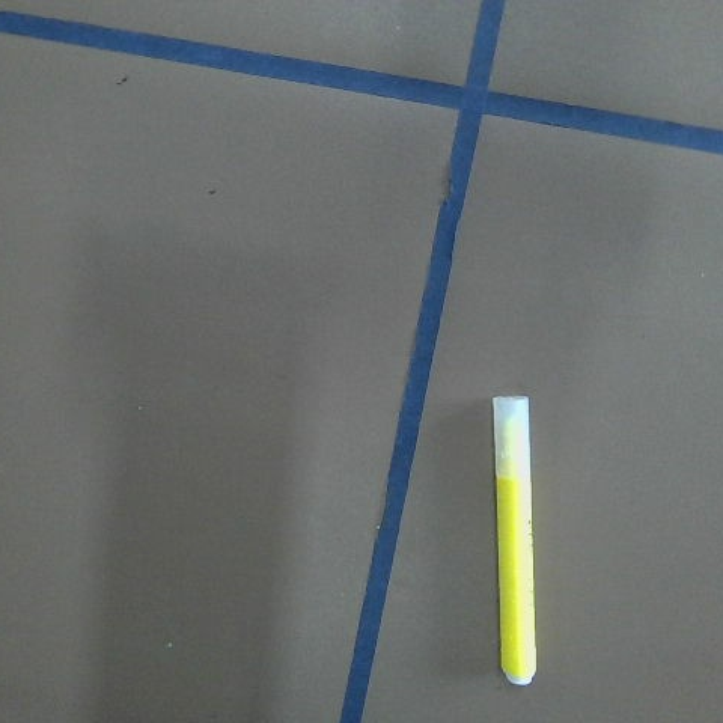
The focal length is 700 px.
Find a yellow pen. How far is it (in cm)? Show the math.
Location: (514, 541)
Opposite edges: (511, 396), (518, 684)
Apparent span = sqrt((518 - 511)^2 + (684 - 396)^2) = 288 px
Actual span ≈ 13.3 cm
Distance from the camera = focal length * actual span / apparent span = 700 * 13.3 / 288 = 32.3 cm
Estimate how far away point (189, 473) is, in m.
0.33
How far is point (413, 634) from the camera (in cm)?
33.2
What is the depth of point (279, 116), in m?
0.32
